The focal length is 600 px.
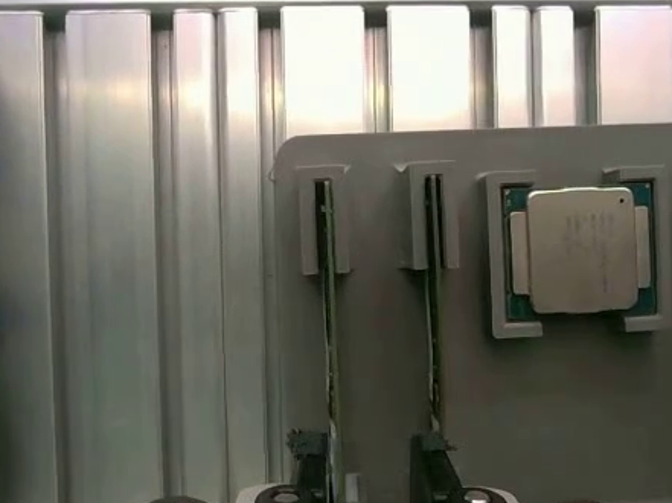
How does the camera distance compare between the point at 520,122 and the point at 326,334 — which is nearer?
the point at 326,334

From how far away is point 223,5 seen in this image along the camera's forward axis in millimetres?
227

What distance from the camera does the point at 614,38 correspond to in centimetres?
22.8

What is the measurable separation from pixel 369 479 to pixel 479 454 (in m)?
0.041

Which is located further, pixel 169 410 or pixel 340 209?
pixel 169 410

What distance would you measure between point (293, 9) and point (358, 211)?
0.263 feet

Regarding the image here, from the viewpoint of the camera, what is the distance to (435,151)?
0.219 metres

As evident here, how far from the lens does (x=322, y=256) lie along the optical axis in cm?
19.9

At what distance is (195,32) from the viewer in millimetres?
227

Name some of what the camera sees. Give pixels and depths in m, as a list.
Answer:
- processor [581, 250]: 0.205 m
- ram [329, 334]: 0.201 m
- grey holder [590, 410]: 0.219 m

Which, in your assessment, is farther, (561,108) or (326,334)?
(561,108)

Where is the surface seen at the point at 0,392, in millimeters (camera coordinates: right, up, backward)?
(-126, -53, -225)

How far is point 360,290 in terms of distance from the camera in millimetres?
217

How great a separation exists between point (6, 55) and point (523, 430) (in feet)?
0.777

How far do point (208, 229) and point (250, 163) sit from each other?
29mm

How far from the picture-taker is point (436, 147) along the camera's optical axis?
0.219 metres

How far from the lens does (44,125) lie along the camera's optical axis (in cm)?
22.7

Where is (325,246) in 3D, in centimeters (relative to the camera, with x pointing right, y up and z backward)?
(-0.3, 0.2, -19.7)
